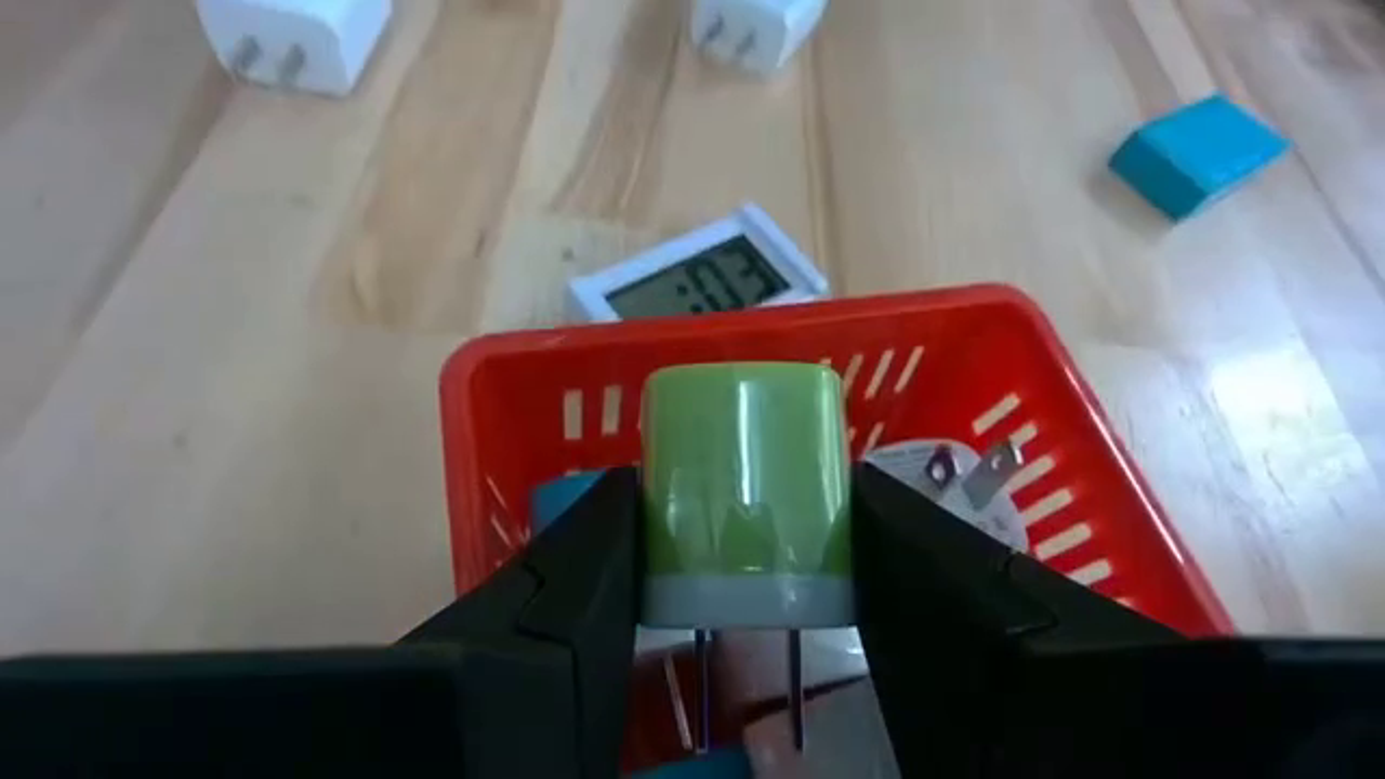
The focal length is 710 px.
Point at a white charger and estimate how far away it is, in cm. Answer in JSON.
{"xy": [291, 44], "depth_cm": 20.4}
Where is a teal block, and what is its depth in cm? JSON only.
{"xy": [1199, 150], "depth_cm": 25.8}
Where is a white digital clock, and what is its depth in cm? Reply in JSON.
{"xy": [732, 267], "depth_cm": 18.7}
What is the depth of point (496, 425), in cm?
11.9
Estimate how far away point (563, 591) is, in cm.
6.8
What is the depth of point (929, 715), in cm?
7.4
